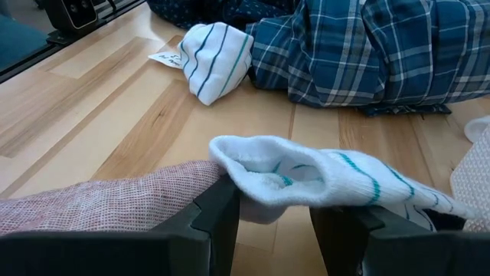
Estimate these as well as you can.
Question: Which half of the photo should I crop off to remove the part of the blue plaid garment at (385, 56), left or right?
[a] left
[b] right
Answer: b

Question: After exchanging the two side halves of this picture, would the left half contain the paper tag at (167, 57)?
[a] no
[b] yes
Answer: a

